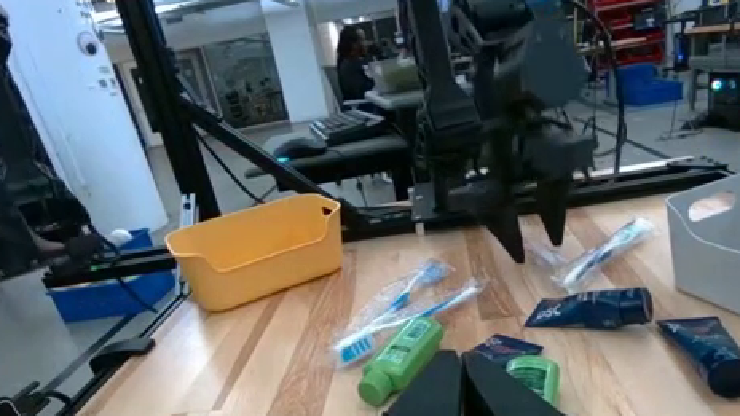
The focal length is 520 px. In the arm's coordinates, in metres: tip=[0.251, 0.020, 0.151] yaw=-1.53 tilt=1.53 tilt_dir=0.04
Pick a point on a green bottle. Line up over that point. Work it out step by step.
Green bottle: at (404, 356)
Where the gripper would land: below the picture
Offset right in the picture ≈ -0.040 m
Offset up in the picture ≈ 0.258 m
Picture right, in the arm's axes = (cos(yaw), sin(yaw)) = (cos(-1.53), sin(-1.53)) = (0.041, -0.999)
Picture up, in the arm's axes = (-sin(yaw), cos(yaw)) = (0.999, 0.041)
Move = offset right * picture right + offset up * picture up = -0.040 * (0.041, -0.999) + 0.258 * (0.999, 0.041) = (0.256, 0.051) m
Goal = tip + move = (0.251, 0.020) + (0.256, 0.051) = (0.507, 0.071) m
Distance to move = sqrt(0.256^2 + 0.051^2) = 0.261 m
Lined up already (within 0.02 m)? 0.261 >= 0.02, so no
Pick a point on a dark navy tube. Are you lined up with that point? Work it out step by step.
Dark navy tube: at (699, 335)
Where the gripper would land: below the picture
Offset right in the picture ≈ 0.176 m
Offset up in the picture ≈ 0.232 m
Picture right, in the arm's axes = (cos(yaw), sin(yaw)) = (cos(-1.53), sin(-1.53)) = (0.041, -0.999)
Picture up, in the arm's axes = (-sin(yaw), cos(yaw)) = (0.999, 0.041)
Move = offset right * picture right + offset up * picture up = 0.176 * (0.041, -0.999) + 0.232 * (0.999, 0.041) = (0.239, -0.166) m
Goal = tip + move = (0.251, 0.020) + (0.239, -0.166) = (0.490, -0.146) m
Distance to move = sqrt(0.239^2 + (-0.166)^2) = 0.291 m
Lined up (within 0.02 m)? 0.291 >= 0.02, so no
